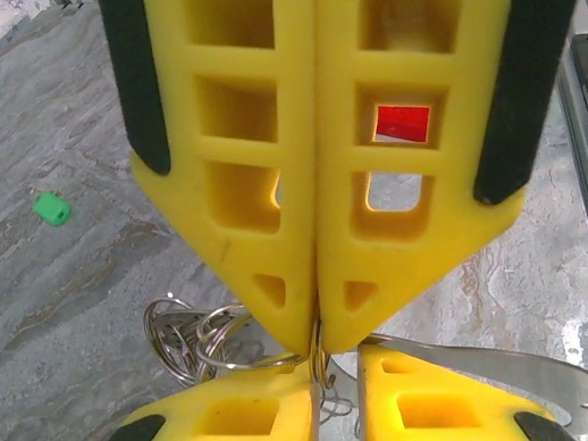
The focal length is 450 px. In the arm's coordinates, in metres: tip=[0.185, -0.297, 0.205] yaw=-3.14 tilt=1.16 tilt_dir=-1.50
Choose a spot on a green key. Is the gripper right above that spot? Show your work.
Green key: pixel (50, 207)
Spot straight below the gripper: (336, 370)
Gap right in the image ≈ -0.286 m
Gap up in the image ≈ 0.219 m
Image right, in the arm's axes = (cos(yaw), sin(yaw)) = (cos(-3.14), sin(-3.14)) = (-1.000, -0.002)
Image up, in the arm's axes = (-sin(yaw), cos(yaw)) = (0.002, -1.000)
Move = gap right * image right + gap up * image up = -0.286 * (-1.000, -0.002) + 0.219 * (0.002, -1.000) = (0.286, -0.218) m
New position = tip + move = (0.185, -0.297) + (0.286, -0.218) = (0.471, -0.515) m
Length of the move = sqrt(0.286^2 + (-0.218)^2) = 0.360 m
Lined up (within 0.02 m)? 0.360 >= 0.02, so no
